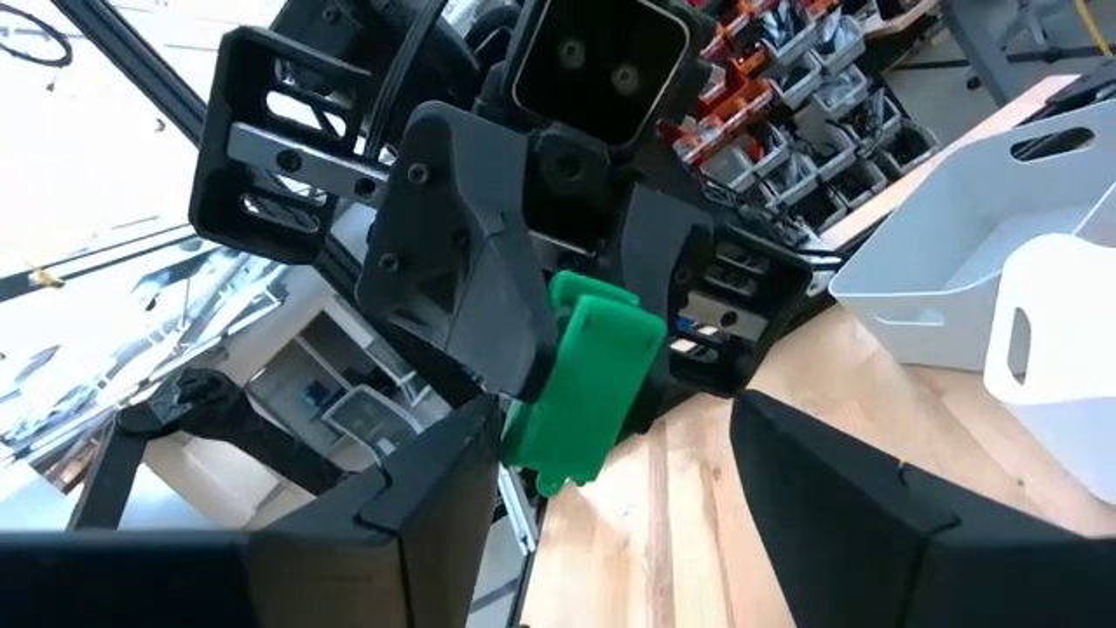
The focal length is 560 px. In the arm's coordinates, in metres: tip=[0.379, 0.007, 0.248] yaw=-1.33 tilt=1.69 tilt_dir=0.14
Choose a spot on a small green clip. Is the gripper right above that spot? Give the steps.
Small green clip: pixel (564, 428)
Where the gripper would land: (614, 413)
Error right in the image: about -0.007 m
Error up in the image: about -0.008 m
Image right, in the arm's axes = (cos(yaw), sin(yaw)) = (cos(-1.33), sin(-1.33)) = (0.238, -0.971)
Image up, in the arm's axes = (-sin(yaw), cos(yaw)) = (0.971, 0.238)
Move = error right * image right + error up * image up = -0.007 * (0.238, -0.971) + (-0.008) * (0.971, 0.238) = (-0.009, 0.005) m
Goal = tip + move = (0.379, 0.007) + (-0.009, 0.005) = (0.370, 0.012) m
Distance to move = sqrt((-0.009)^2 + 0.005^2) = 0.010 m
Lined up (within 0.02 m)? 0.010 < 0.02, so yes
